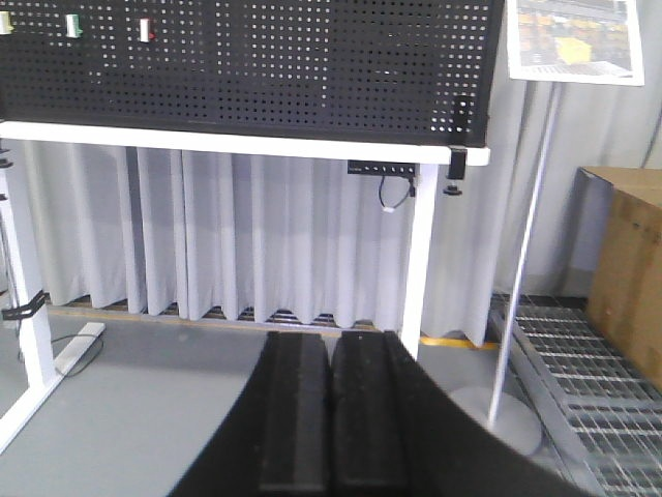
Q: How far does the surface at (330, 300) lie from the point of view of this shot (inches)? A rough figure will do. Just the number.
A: 75
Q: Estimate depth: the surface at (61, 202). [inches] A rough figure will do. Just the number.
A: 72
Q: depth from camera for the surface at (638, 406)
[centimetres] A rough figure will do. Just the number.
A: 133
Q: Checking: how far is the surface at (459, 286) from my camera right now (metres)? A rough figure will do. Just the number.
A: 1.84
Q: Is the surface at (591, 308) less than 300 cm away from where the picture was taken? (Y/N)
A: Y.
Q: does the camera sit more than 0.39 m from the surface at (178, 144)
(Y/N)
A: Y.
